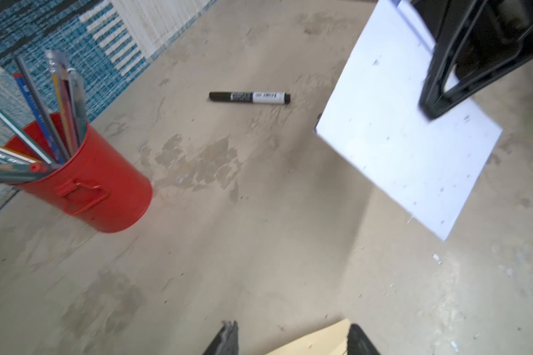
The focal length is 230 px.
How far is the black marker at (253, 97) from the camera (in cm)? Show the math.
Physical size ≈ 14.1 cm
Opposite edges: (209, 96), (290, 98)
Size in the image = sqrt((290 - 209)^2 + (98 - 96)^2) = 81 px
Distance = focal length * physical size / size in the image = 230 * 14.1 / 81 = 40.0 cm
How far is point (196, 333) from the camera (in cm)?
24.7
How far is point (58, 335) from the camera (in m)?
0.26
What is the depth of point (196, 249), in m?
0.29
